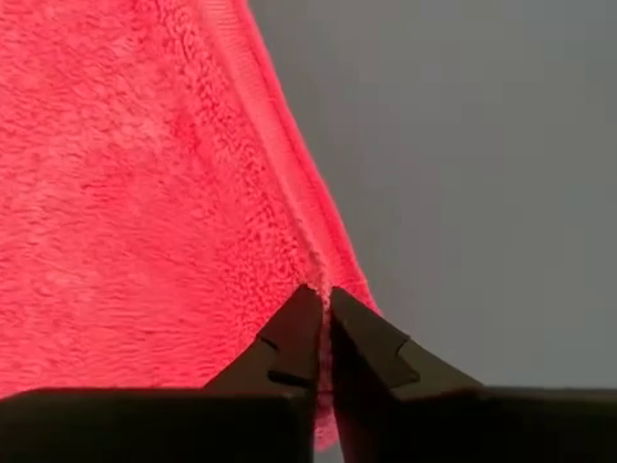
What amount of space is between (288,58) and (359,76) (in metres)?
0.031

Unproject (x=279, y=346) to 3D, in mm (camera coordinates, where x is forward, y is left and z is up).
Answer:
(70, 5, -20)

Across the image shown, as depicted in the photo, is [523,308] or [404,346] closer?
[404,346]

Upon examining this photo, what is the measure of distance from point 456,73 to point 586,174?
0.072 m

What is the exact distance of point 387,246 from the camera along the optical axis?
0.526 ft

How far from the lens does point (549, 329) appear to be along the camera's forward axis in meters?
0.166

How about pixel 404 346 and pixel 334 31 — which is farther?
pixel 334 31

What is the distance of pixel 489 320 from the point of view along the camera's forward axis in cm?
16.2

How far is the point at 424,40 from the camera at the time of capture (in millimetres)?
188

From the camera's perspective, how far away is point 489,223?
17.2 centimetres

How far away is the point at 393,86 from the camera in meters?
0.179

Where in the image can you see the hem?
(301, 217)

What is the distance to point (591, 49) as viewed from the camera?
20.8 cm

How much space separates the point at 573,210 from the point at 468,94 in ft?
0.218

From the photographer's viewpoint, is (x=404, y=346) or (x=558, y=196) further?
(x=558, y=196)

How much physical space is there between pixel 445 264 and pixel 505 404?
13.3 centimetres

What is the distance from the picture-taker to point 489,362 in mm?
157

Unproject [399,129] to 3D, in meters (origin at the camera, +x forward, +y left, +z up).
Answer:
(0.174, -0.037, 0.042)
